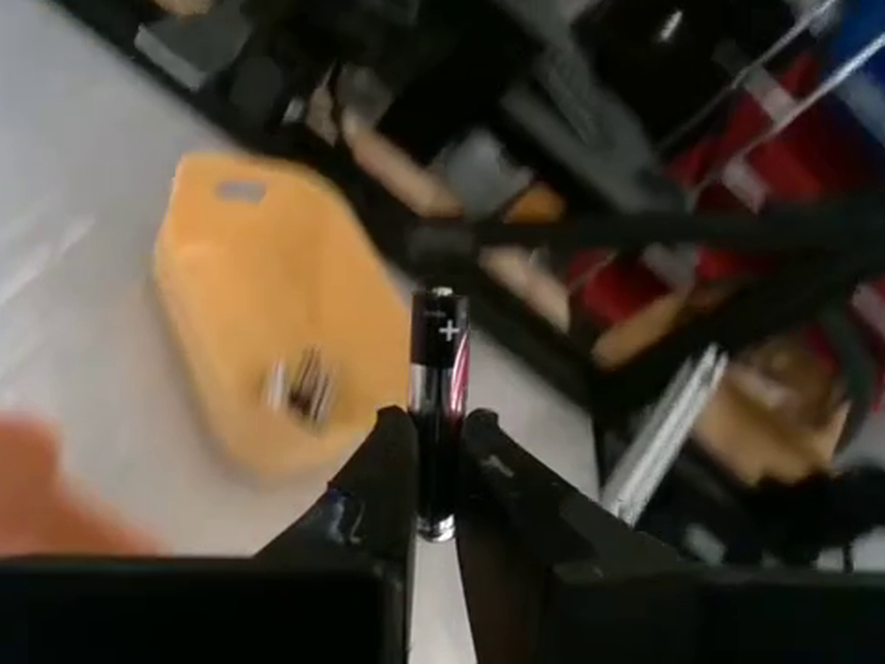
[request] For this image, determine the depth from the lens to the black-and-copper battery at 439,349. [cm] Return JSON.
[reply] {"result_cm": 10.3}
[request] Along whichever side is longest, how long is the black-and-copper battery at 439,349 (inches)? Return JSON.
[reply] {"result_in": 1.6}
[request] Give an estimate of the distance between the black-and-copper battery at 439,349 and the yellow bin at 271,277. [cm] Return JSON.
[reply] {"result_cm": 25.2}
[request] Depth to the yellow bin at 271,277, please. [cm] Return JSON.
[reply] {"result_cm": 34.4}
